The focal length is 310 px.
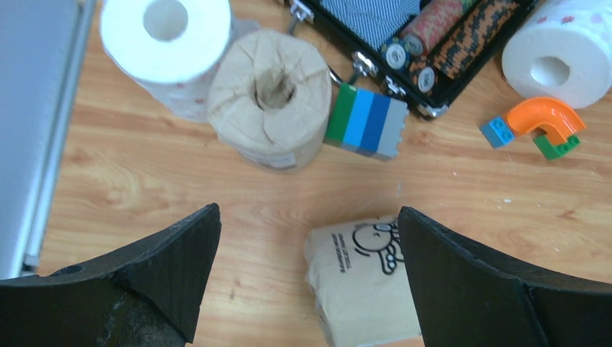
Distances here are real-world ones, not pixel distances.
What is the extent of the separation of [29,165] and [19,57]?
0.422 feet

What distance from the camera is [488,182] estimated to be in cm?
36.8

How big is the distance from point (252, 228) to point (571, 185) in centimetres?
38.4

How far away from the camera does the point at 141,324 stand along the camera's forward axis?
80 mm

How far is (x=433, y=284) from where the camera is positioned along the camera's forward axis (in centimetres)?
10.8

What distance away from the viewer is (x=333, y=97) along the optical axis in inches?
14.53

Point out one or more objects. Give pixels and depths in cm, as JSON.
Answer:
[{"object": "standing tan roll", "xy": [273, 101], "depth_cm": 27.5}]

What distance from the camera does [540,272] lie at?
7.6 cm

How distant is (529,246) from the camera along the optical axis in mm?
360

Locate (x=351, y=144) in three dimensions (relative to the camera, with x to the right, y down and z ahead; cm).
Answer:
(4.3, -3.4, 33.8)

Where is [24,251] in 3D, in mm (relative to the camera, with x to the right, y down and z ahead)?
(-342, 89, 368)

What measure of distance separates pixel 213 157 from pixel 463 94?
1.020 feet

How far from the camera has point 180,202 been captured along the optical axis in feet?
1.146

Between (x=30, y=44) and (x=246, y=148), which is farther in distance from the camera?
(x=30, y=44)

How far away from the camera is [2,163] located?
35.3 centimetres

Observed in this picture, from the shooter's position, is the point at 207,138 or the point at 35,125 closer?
the point at 207,138

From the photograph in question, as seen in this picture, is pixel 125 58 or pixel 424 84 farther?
pixel 424 84

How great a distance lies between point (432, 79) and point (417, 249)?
0.959 ft
